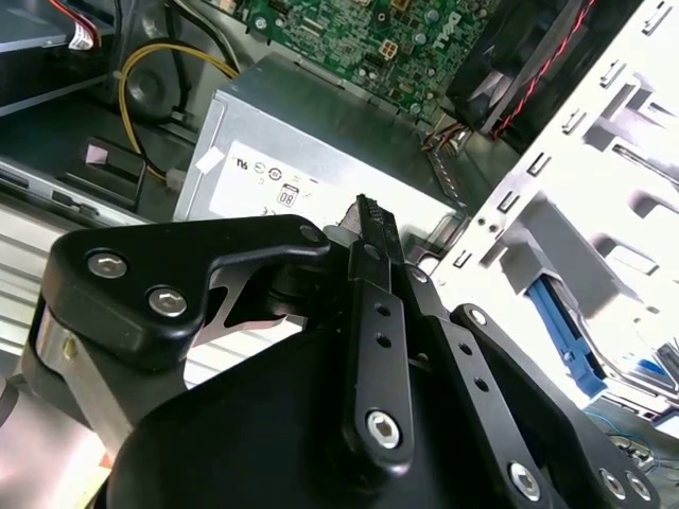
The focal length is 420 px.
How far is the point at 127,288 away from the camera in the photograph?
0.244ft

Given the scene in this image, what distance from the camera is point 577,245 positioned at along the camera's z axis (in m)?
0.317

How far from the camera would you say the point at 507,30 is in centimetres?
22.0

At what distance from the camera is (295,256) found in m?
0.110

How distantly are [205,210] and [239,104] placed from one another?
0.061 meters

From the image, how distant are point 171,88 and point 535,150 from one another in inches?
11.10

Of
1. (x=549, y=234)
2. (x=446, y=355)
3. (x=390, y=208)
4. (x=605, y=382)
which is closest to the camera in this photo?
(x=446, y=355)

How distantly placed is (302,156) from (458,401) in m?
0.154

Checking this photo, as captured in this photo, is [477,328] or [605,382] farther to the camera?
[605,382]

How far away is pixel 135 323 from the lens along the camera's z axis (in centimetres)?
6.9

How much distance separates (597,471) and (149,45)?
324mm

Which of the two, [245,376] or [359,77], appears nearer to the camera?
[245,376]

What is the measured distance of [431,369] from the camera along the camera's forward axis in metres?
0.095

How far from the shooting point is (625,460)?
8.6 cm

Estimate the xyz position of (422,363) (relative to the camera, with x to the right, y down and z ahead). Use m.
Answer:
(0.020, 0.026, 0.098)

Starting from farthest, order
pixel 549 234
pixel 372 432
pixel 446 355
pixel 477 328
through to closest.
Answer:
1. pixel 549 234
2. pixel 477 328
3. pixel 446 355
4. pixel 372 432

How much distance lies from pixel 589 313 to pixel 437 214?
137 millimetres

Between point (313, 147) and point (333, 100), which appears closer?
point (313, 147)

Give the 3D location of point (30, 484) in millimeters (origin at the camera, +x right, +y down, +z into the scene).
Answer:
(-281, 213, 380)

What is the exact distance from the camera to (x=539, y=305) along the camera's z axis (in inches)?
14.35

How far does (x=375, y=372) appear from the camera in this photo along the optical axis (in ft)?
0.248

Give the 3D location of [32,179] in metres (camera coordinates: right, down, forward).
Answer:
(-0.155, -0.036, 0.210)

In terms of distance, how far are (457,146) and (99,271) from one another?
0.906ft
